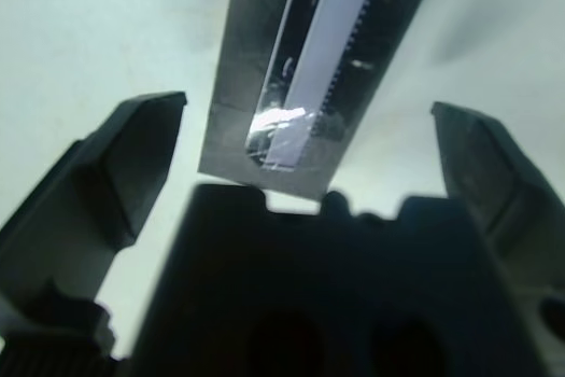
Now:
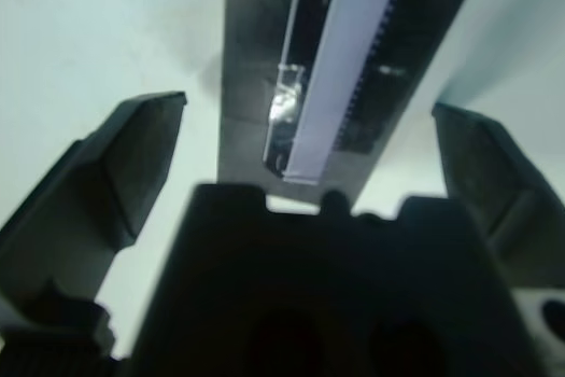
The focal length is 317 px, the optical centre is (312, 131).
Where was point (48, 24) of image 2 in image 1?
[44, 15]
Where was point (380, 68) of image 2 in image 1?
[353, 62]
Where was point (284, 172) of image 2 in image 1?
[264, 159]
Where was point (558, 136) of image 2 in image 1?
hidden
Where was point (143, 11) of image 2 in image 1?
[142, 9]
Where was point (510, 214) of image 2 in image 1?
on the gripper
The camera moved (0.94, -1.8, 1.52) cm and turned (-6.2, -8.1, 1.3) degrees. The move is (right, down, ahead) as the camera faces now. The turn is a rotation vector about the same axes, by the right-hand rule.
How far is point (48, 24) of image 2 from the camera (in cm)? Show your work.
Same point in image 1: (44, 15)
Lens distortion: small
Without the rotation = (44, 15) rotated by (6.2, 8.1, -1.3) degrees = (101, -6)
Parallax in x = 101 − 48 = 53 px
Pixels from centre = 101 − 312 = -211 px
Depth = (focal length × move right − pixels from centre × move ahead) / parallax = (317 × 0.94 − (-211) × 1.52) / 53 = (297.98 − (-320.72)) / 53 = 618.7 / 53 = 11.7 cm
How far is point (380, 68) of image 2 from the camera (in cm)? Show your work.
Same point in image 1: (353, 62)
Lens distortion: small
Without the rotation = (353, 62) rotated by (6.2, 8.1, -1.3) degrees = (400, 21)
Parallax in y = 21 − 68 = -47 px
Pixels from centre = 21 − 131 = -110 px
Depth = (focal length × move down − pixels from centre × move ahead) / parallax = (317 × (-1.8) − (-110) × 1.52) / (-47) = (-570.6 − (-167.2)) / (-47) = -403.4 / (-47) = 8.6 cm
